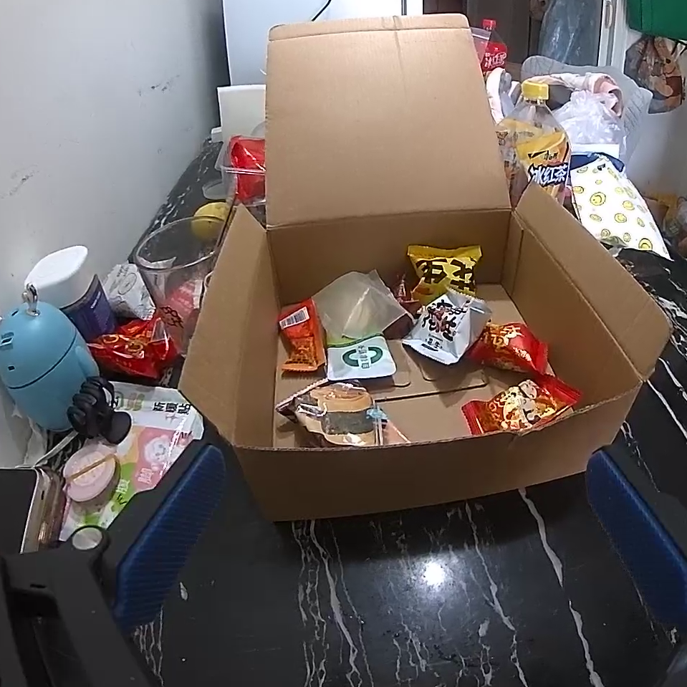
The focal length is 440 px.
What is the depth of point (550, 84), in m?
0.742
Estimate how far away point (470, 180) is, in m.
0.402
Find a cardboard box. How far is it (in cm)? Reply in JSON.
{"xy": [380, 129], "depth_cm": 39.7}
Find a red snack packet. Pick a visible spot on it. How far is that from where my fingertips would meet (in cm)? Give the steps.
Where the fingertips would meet: pixel (399, 432), depth ≈ 13.1 cm
Red snack packet: pixel (503, 345), depth ≈ 33.7 cm
Ahead = object depth − fingertip depth = 33.7 − 13.1 = 20.6 cm
Right of the fingertips ≈ 8.1 cm
Down from the fingertips ≈ -1.3 cm
Straight-line distance = √(ahead² + right² + down²) = √(20.6² + 8.1² + (-1.3)²) = 22.2 cm
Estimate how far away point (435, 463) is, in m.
0.223
